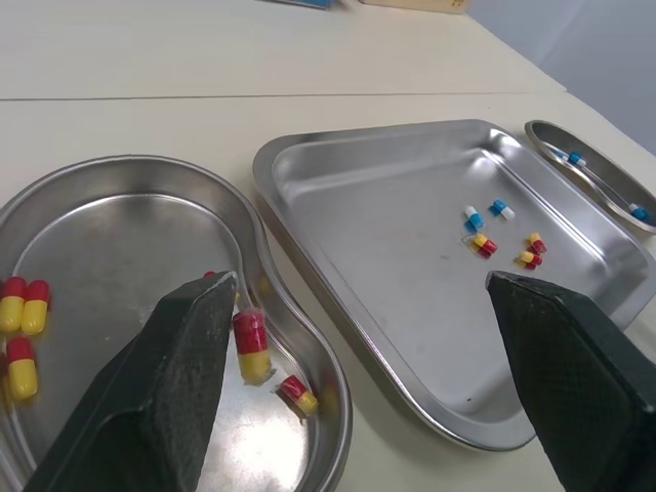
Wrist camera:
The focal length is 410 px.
If a person looks straight into the lens, is the pinched capsule near column 247, row 322 on their right side relative to the red-yellow capsule near column 24, row 384?
Answer: No
Numbering them 1 and 2 from the left in this photo, which gets number 1, the red-yellow capsule near column 24, row 384 or the pinched capsule near column 247, row 322?
Answer: The red-yellow capsule
